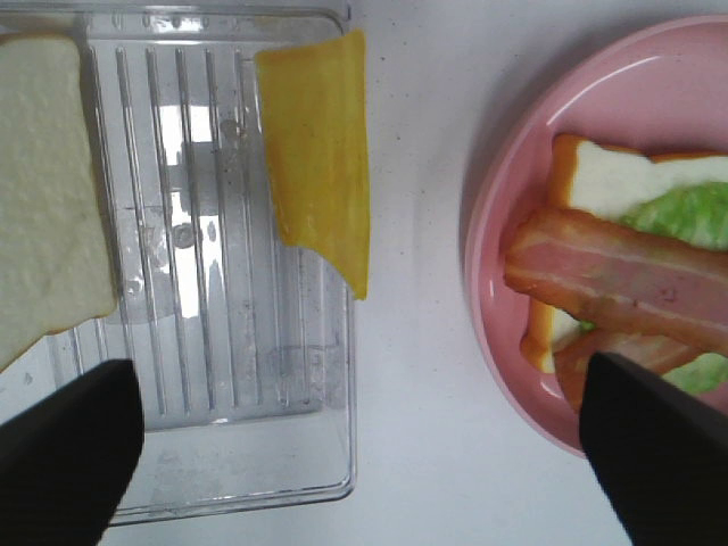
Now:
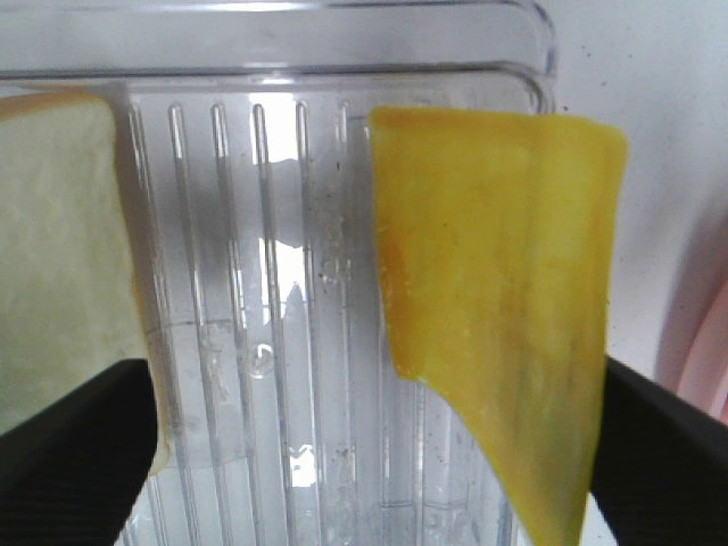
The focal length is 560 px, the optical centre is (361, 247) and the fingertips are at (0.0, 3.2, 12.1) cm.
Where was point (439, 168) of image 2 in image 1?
[299, 87]
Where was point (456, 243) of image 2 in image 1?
[312, 135]
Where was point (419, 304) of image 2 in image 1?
[293, 186]
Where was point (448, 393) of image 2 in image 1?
[315, 245]
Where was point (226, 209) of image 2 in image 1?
[157, 123]
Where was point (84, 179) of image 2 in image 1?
[61, 86]
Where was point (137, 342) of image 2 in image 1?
[93, 212]
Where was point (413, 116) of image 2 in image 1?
[281, 55]
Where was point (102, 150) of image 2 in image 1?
[71, 71]
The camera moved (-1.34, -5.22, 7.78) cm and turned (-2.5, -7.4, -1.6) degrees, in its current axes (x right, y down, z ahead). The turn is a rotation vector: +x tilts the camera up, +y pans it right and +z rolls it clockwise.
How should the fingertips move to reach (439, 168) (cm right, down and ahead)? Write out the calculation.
Match in image 1: (299, 87)
Lens distortion: small
Corrected for the turn = (299, 87) rotated by (2.5, 7.4, 1.6) degrees = (376, 60)
Shift in y = 60 - 168 = -108 px
Pixels from centre = 60 - 247 = -187 px
Depth = (focal length * move down - pixels from centre * move ahead) / shift = (560 * (-5.22) - (-187) * 7.78) / (-108) = (-2923.2 - (-1454.86)) / (-108) = -1468.34 / (-108) = 13.6 cm
Right of the camera = (x - centre x) * depth / focal length = (439 - 361) * 13.6 / 560 = 1.9 cm
Down from the camera = (y - centre y) * depth / focal length = (168 - 247) * 13.6 / 560 = -1.9 cm
From the fingertips = (right, down, depth) - fingertips = (1.9, -1.9, 13.6) - (0.0, 3.2, 12.1) = (1.9, -5.1, 1.5) cm
Between the fingers? no
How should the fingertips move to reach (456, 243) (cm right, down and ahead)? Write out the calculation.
Match in image 1: (312, 135)
Lens distortion: small
Corrected for the turn = (312, 135) rotated by (2.5, 7.4, 1.6) degrees = (388, 109)
Shift in y = 109 - 243 = -134 px
Pixels from centre = 109 - 247 = -138 px
Depth = (focal length * move down - pixels from centre * move ahead) / shift = (560 * (-5.22) - (-138) * 7.78) / (-134) = (-2923.2 - (-1073.64)) / (-134) = -1849.56 / (-134) = 13.8 cm
Right of the camera = (x - centre x) * depth / focal length = (456 - 361) * 13.8 / 560 = 2.3 cm
Down from the camera = (y - centre y) * depth / focal length = (243 - 247) * 13.8 / 560 = -0.1 cm
From the fingertips = (right, down, depth) - fingertips = (2.3, -0.1, 13.8) - (0.0, 3.2, 12.1) = (2.3, -3.3, 1.7) cm
Between the fingers? no
